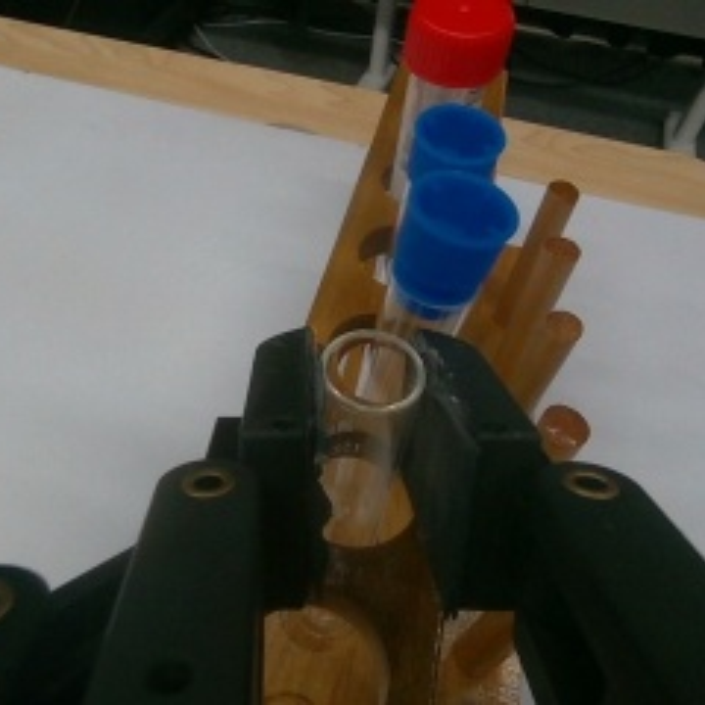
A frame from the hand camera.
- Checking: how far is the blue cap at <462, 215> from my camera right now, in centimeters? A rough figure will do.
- 8 cm.
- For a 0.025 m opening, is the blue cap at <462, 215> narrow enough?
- Yes.
